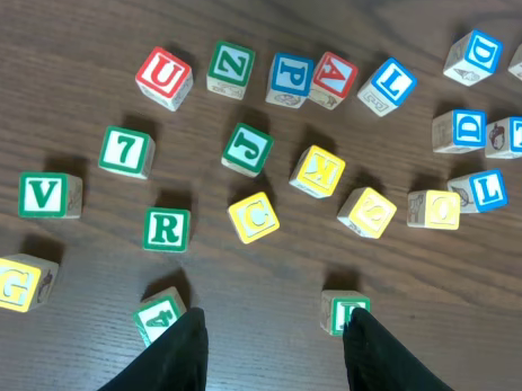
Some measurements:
Suppose a robot drags the blue-faced cube at (475, 54) a little to the right. Relative to the image, is that toward the centre or away from the centre? Away from the centre
To get the blue-faced cube at (475, 54) more centred, should the arm rotate the camera a bit left? No
Once the picture is rotated 180 degrees, which would have the smaller top-origin y pixel value, the blue-faced cube at (475, 54) or the yellow cube at (254, 220)? The yellow cube
